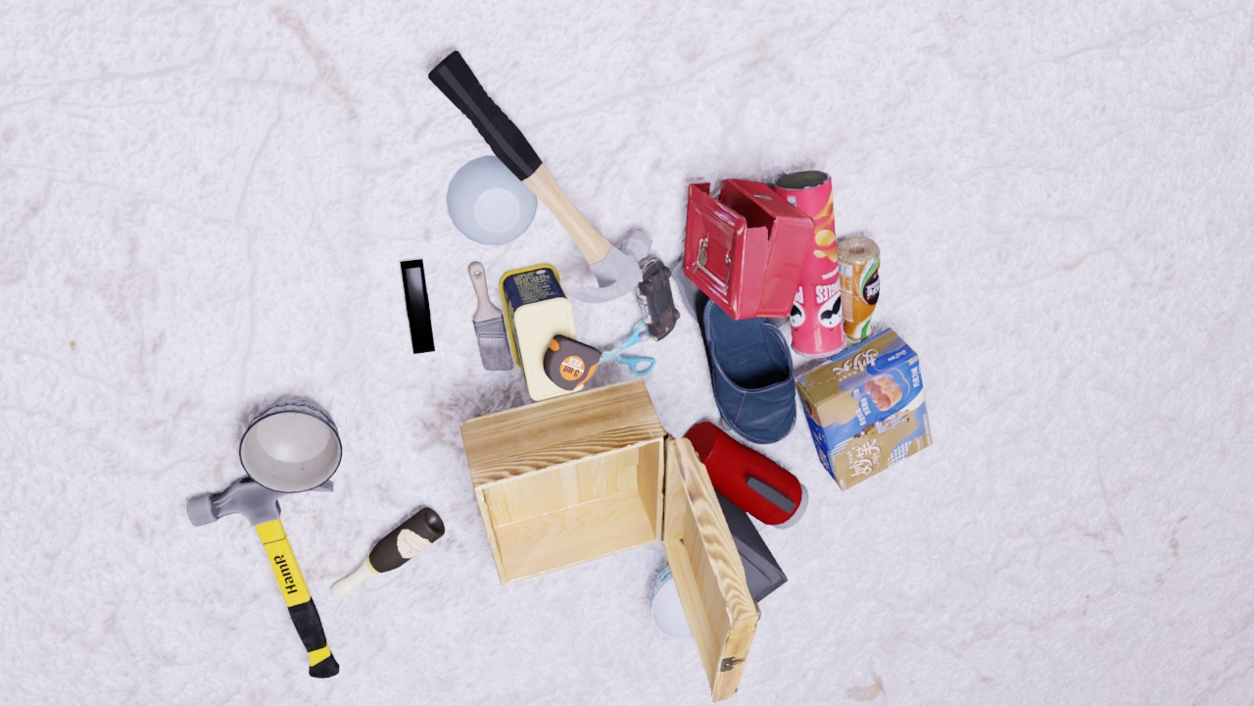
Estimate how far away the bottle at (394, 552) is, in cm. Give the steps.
Opposite edges: (335, 596), (439, 516)
Real size parallel to the image plane ≈ 17.8 cm
Size in pixels = √((439 - 335)² + (596 - 516)²) = 131 px
Focal length ≈ 900 px
Depth = focal length · real size / size in pixels = 900 · 17.8 / 131 = 122.3 cm
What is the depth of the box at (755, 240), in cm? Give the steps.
Opposite edges: (746, 179), (746, 319)
Real size parallel to the image plane ≈ 16.2 cm
Size in pixels = 319 - 179 = 140 px
Depth = focal length · real size / size in pixels = 900 · 16.2 / 140 = 104.1 cm
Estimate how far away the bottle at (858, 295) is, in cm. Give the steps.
Opposite edges: (853, 234), (859, 341)
Real size parallel to the image plane ≈ 14.4 cm
Size in pixels = √((859 - 853)² + (341 - 234)²) = 107 px
Depth = focal length · real size / size in pixels = 900 · 14.4 / 107 = 121.1 cm
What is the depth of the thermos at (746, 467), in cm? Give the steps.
Opposite edges: (685, 433), (805, 510)
Real size parallel to the image plane ≈ 20.2 cm
Size in pixels = √((805 - 685)² + (510 - 433)²) = 143 px
Depth = focal length · real size / size in pixels = 900 · 20.2 / 143 = 127.1 cm
